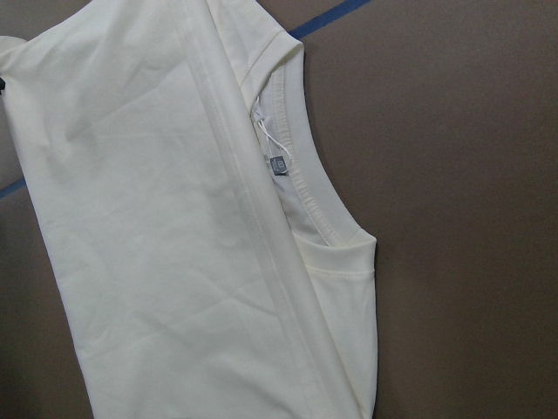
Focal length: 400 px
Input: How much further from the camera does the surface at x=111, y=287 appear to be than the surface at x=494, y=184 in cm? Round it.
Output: 15 cm
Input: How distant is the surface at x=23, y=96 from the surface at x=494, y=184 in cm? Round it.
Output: 50 cm
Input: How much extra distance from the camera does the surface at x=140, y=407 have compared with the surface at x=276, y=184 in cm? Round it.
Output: 5 cm
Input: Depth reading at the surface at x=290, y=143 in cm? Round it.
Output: 33 cm
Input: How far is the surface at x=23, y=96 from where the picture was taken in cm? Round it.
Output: 47 cm
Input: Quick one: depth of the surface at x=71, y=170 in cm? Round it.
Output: 43 cm
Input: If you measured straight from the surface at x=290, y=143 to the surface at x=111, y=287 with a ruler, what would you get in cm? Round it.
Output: 24 cm
